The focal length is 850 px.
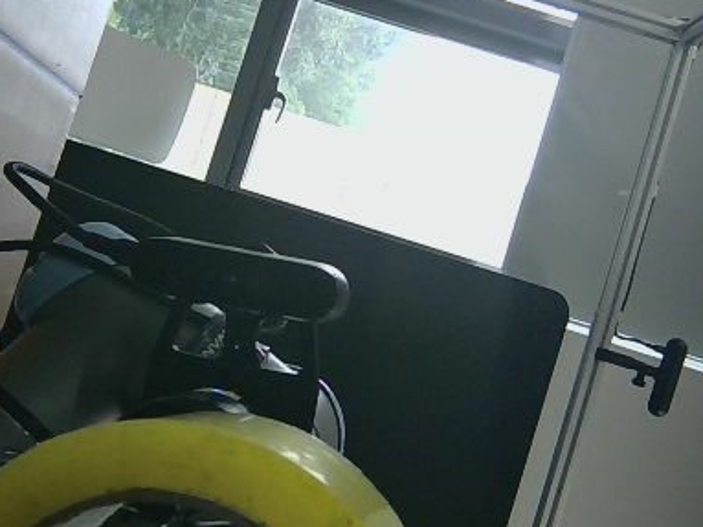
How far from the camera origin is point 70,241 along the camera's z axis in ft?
1.535

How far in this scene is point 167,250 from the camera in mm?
379

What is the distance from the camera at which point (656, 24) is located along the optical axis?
4.548ft

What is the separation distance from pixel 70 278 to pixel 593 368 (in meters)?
1.070

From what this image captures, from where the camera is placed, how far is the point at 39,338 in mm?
430

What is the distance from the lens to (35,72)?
116.6 centimetres

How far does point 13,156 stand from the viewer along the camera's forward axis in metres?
1.188

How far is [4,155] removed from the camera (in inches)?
45.53

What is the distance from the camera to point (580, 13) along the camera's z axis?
1380 millimetres

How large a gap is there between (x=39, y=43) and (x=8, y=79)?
9.1cm

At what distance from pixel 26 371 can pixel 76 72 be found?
1.019m

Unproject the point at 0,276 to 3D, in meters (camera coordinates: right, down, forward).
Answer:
(-0.534, 0.020, 1.283)

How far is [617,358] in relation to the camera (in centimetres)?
135.5

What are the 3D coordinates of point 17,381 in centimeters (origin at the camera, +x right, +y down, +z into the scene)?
(-16.4, 5.8, 41.5)

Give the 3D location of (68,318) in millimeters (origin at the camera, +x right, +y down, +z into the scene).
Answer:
(-144, 28, 432)
